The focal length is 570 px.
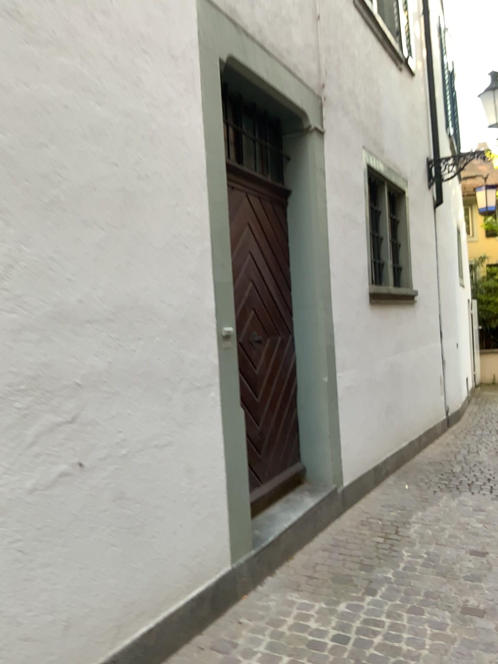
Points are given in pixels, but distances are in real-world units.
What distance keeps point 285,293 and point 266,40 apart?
174cm

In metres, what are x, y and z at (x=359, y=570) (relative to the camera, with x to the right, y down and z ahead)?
(0.62, 1.34, 3.21)

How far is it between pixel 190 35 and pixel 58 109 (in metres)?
1.09

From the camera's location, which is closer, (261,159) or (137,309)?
(137,309)

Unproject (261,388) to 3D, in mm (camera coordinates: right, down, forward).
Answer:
(88, 392, 3925)

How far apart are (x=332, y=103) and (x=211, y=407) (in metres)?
3.07

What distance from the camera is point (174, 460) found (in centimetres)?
260

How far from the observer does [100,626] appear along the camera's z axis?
2126mm

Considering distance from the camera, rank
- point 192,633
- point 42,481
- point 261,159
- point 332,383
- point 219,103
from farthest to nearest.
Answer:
point 332,383
point 261,159
point 219,103
point 192,633
point 42,481

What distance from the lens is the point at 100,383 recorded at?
7.18 feet

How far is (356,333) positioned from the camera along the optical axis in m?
4.89

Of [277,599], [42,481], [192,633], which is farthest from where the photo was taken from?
[277,599]

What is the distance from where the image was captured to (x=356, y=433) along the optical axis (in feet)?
15.7

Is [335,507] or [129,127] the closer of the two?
[129,127]

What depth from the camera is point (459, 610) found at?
2.76m

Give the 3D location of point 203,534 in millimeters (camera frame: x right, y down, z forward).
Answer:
(-221, 983, 2777)

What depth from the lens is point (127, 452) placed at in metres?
2.31

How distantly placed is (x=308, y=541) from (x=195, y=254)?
2009 mm

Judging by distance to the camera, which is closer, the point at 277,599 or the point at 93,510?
the point at 93,510

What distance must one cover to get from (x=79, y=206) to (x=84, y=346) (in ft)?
1.72

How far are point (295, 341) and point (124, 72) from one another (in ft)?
8.22

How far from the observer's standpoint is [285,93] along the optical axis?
3.92 metres

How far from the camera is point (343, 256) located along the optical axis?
186 inches
